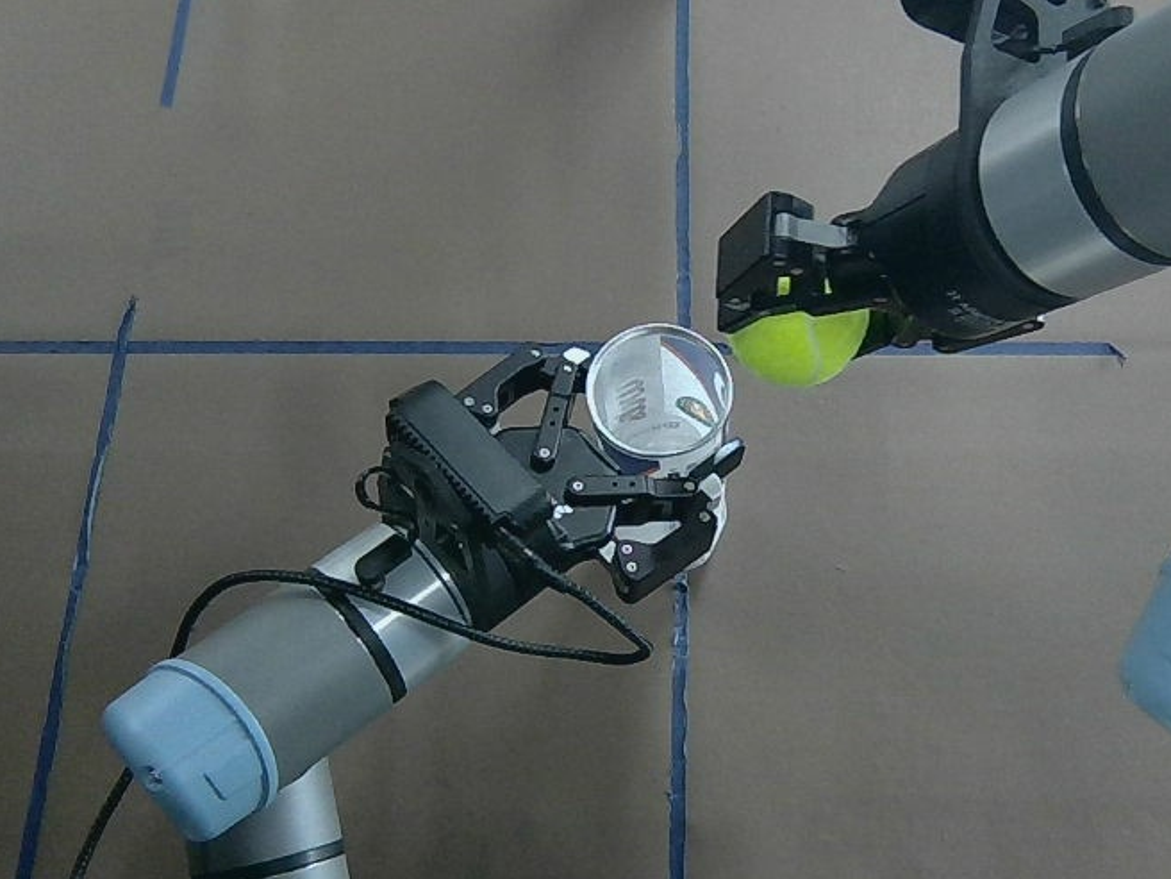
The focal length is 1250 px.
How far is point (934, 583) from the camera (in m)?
0.836
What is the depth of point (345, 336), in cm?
89.9
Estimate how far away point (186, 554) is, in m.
0.837
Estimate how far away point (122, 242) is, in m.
0.924
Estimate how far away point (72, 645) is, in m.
0.818
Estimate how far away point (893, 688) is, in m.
0.814
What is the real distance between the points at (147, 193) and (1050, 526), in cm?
70.6
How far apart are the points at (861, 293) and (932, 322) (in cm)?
4.2
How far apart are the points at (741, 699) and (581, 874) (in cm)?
14.8
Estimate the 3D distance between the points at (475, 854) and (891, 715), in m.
0.276
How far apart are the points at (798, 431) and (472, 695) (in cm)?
28.7
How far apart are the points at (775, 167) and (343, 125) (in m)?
0.335
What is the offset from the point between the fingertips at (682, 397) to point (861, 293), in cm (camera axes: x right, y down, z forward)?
7.6, -2.7, -18.1
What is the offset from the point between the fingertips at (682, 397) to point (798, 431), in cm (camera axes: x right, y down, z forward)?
7.7, 0.8, 19.4
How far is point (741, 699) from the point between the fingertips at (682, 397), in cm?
22.6
